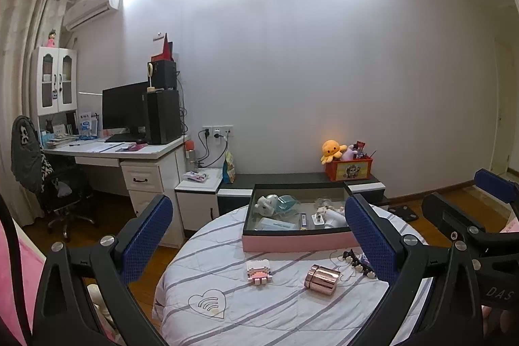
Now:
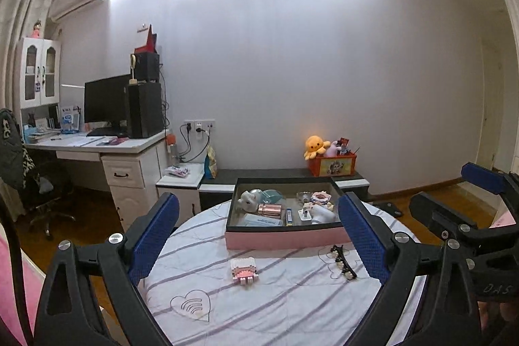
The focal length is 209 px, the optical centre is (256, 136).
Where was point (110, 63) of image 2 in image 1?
[127, 71]
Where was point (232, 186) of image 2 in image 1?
[249, 191]
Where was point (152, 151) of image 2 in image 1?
[171, 156]
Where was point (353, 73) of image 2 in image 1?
[368, 76]
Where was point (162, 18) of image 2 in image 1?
[177, 26]
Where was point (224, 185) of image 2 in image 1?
[242, 190]
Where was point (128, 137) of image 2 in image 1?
[147, 143]
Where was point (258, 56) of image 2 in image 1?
[274, 62]
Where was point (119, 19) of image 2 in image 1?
[134, 28]
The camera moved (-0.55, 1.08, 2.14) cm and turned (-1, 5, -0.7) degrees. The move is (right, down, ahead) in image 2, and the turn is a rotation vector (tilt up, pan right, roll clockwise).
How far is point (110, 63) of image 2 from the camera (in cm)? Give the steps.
In image 1: (127, 71)
Lens distortion: too large to triangulate
Depth by eye: about 141.2 cm
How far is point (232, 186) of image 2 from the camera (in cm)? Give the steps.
In image 1: (249, 191)
Lens distortion: small
Without the rotation = (249, 191) rotated by (1, -5, 0.7) degrees = (230, 187)
Disparity in x = 230 - 232 = -2 px, too small to triangulate
Depth by eye: about 131.4 cm
